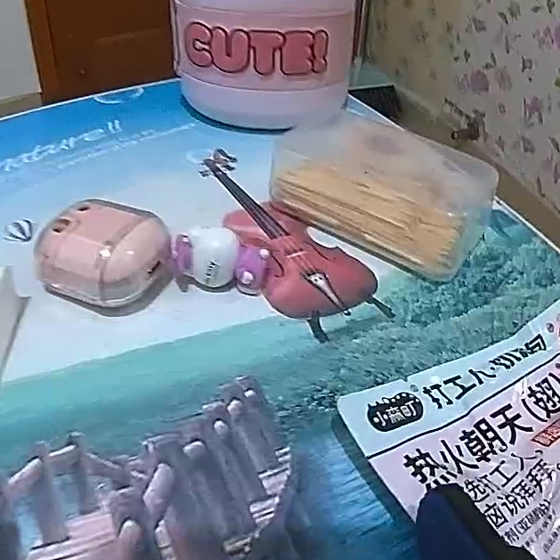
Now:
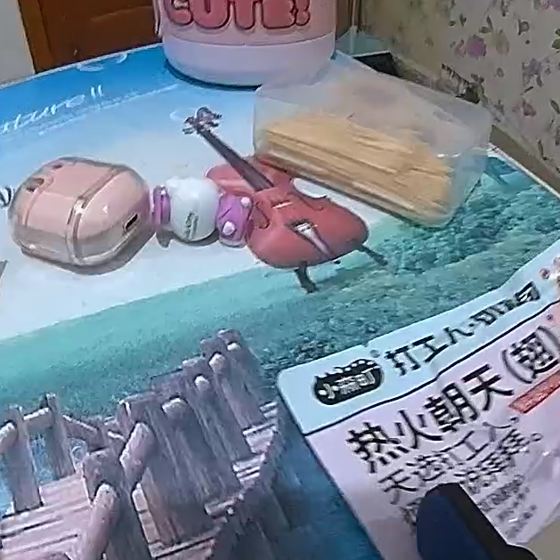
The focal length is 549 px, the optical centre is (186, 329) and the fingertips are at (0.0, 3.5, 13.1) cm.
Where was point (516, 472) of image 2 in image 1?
[544, 496]
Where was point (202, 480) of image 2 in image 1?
[221, 518]
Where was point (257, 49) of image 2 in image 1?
[274, 94]
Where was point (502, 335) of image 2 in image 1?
[520, 378]
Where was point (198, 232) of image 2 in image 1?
[218, 280]
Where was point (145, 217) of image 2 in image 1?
[167, 263]
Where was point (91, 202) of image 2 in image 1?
[118, 247]
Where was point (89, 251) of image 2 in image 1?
[113, 294]
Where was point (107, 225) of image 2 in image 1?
[132, 270]
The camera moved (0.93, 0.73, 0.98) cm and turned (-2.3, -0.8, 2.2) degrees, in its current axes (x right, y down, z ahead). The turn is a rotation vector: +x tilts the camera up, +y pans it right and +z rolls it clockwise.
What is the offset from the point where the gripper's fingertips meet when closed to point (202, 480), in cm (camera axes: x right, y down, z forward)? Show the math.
Match in image 1: (221, 518)
Lens distortion: small
Without the rotation = (221, 518) rotated by (2.3, 0.8, -2.2) degrees = (235, 492)
Shift in x = 235 - 202 = 33 px
Pixels from centre = 235 - 186 = 49 px
Depth = (focal length · move right - pixels from centre · move ahead) / shift = (549 · 0.93 - 49 · 0.98) / 33 = (510.57 - 48.02) / 33 = 462.55 / 33 = 14.0 cm
Right of the camera = (x - centre x) · depth / focal length = (202 - 186) · 14.0 / 549 = 0.4 cm
Down from the camera = (y - centre y) · depth / focal length = (480 - 329) · 14.0 / 549 = 3.9 cm
Offset = (right, down, depth) - fingertips = (0.4, 3.9, 14.0) - (0.0, 3.5, 13.1) = (0.4, 0.4, 0.9) cm
Would closing now pinch that exact spot? maybe
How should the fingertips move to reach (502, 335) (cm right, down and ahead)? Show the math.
Match in image 1: (520, 378)
Lens distortion: too large to triangulate
Depth by eye ≈ 15.0 cm
Right of the camera ≈ 9.8 cm
Down from the camera ≈ 0.2 cm
Offset = (right, down, depth) - fingertips = (9.8, 0.2, 15.0) - (0.0, 3.5, 13.1) = (9.8, -3.3, 1.9) cm
Would closing now pinch that exact spot? no
